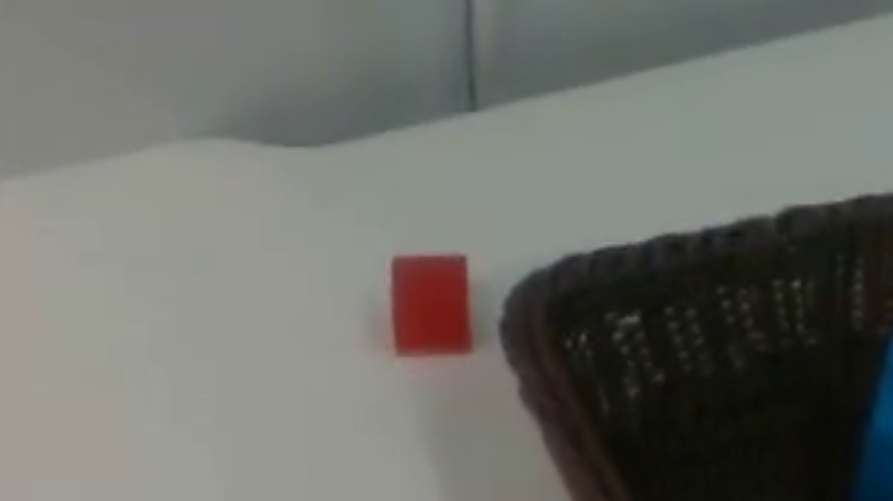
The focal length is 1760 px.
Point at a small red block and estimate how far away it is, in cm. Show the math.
Pixel: (430, 280)
Edge pixels: (432, 254), (432, 352)
Apparent size = 352 - 254 = 98 px
True size ≈ 3.8 cm
Depth = focal length · true size / apparent size = 1760 · 3.8 / 98 = 68.2 cm
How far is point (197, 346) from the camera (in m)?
0.682
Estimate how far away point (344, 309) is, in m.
0.702
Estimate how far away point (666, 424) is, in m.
0.638
